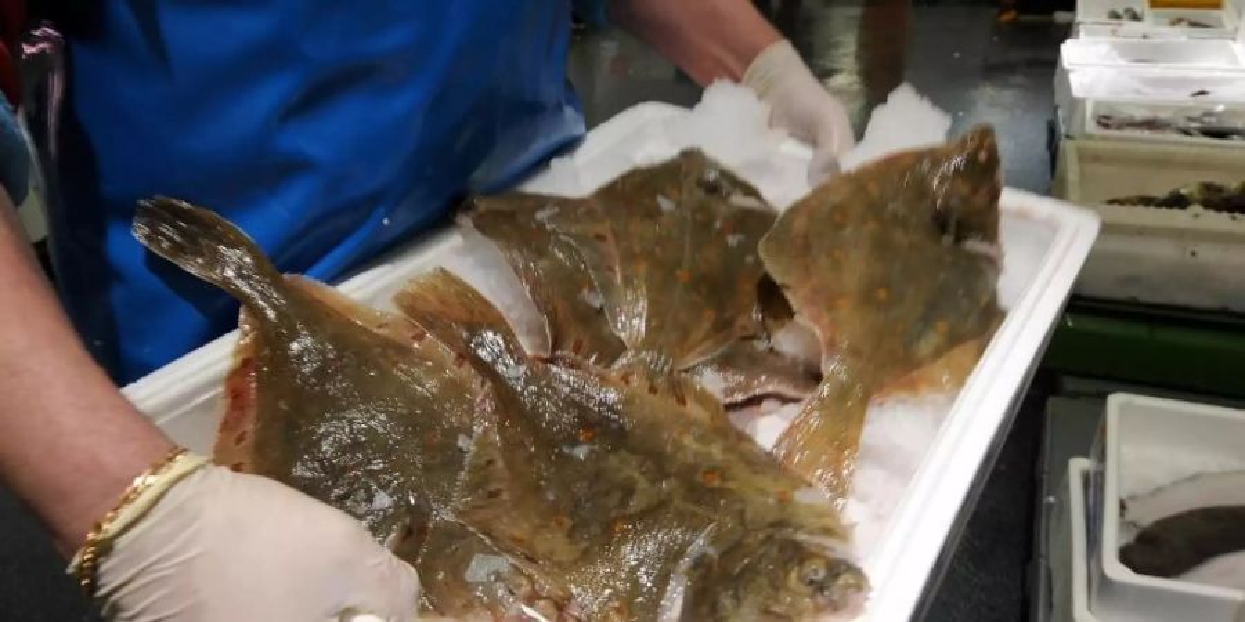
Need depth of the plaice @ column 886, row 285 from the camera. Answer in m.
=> 1.035m
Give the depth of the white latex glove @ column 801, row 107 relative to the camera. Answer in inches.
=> 51.1in
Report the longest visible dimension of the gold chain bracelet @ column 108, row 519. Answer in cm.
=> 8.0cm
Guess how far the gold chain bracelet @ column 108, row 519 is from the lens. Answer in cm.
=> 75.1cm
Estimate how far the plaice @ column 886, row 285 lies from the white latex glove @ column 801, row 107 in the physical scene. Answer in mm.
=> 307mm
